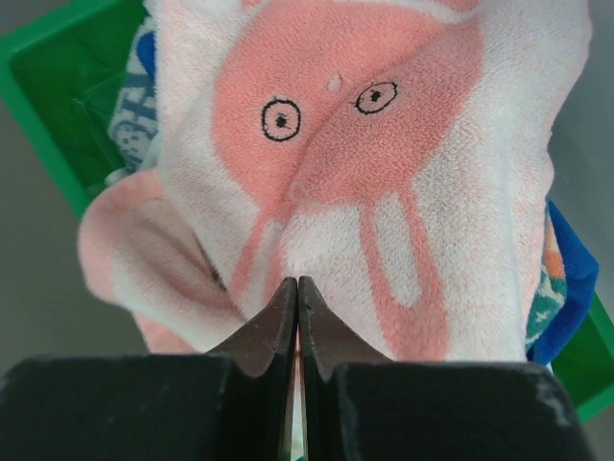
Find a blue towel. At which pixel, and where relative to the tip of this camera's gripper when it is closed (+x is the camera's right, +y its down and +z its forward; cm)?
(575,252), offset (14.6, -1.0, 4.9)

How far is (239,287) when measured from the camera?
0.177 m

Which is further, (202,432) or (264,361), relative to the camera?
(264,361)

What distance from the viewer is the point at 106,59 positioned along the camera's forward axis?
0.775 ft

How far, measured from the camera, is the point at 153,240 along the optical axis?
19.5 centimetres

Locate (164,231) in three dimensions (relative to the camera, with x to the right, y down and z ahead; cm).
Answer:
(-7.7, -0.1, 20.4)

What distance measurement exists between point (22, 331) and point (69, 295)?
0.041 meters

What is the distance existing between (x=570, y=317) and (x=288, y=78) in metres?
0.216

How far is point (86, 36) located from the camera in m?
0.215

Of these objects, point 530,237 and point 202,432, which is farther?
point 530,237

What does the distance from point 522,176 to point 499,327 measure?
0.067 metres

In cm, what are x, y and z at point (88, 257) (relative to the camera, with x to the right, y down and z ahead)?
(-9.9, 1.1, 16.8)

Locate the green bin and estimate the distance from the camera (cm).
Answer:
(48, 86), 22.2 cm

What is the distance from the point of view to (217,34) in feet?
0.632

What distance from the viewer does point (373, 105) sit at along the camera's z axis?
16.8 centimetres

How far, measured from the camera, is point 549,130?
176 millimetres

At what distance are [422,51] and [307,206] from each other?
0.091 meters

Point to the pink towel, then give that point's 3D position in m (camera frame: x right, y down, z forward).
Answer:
[384,144], at (0.033, -0.038, 0.161)

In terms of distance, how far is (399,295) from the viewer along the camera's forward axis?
0.164 meters

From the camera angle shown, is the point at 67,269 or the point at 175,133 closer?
the point at 175,133
